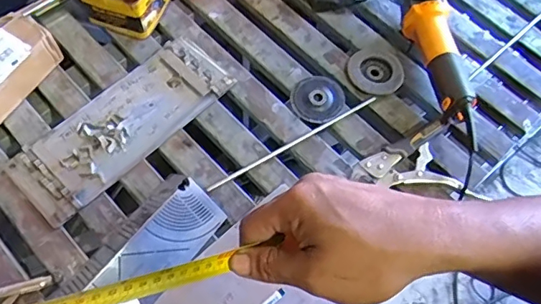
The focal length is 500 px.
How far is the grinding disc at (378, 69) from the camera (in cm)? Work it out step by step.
Edges: (345, 72), (404, 72)
True span: about 10.0 cm
Span in the image = 404 - 345 = 59 px
Distance = focal length * true span / span in the image = 500 * 10.0 / 59 = 84.7 cm
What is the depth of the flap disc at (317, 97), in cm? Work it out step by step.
Edges: (289, 100), (345, 100)
True span: about 9.3 cm
Span in the image = 345 - 289 = 56 px
Distance = focal length * true span / span in the image = 500 * 9.3 / 56 = 83.0 cm
